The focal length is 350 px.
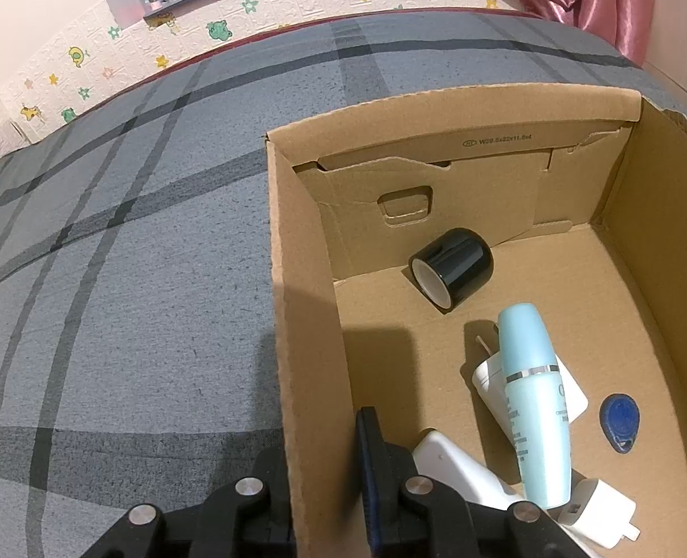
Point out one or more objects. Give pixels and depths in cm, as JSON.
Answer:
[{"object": "black cylinder", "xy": [453, 267], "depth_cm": 18.0}, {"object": "cardboard box", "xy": [305, 333], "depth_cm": 10.2}, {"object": "blue key fob", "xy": [620, 423], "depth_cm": 13.6}, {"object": "pale blue bottle", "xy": [533, 407], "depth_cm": 11.5}]

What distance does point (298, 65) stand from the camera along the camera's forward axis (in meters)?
0.507

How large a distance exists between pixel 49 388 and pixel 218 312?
0.612 feet

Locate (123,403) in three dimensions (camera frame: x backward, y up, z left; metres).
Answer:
(-0.202, -0.084, 0.157)

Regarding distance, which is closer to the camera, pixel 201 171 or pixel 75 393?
pixel 75 393

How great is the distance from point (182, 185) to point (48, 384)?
0.250m

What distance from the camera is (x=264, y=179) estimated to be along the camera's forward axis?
32.2 cm

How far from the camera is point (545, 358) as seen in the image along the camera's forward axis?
0.407 ft

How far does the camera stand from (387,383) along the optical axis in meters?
0.184

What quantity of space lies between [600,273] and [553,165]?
8.3cm

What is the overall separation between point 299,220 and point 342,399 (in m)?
0.072

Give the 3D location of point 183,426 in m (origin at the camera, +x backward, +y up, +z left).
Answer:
(-0.187, -0.089, 0.100)

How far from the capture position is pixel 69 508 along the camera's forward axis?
0.495 feet

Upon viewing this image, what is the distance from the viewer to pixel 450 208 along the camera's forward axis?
0.195m

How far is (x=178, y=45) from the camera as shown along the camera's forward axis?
2.957ft

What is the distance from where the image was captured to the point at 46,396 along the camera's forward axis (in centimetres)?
21.4

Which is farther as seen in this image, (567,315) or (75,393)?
(75,393)

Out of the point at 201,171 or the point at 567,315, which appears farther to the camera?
the point at 201,171
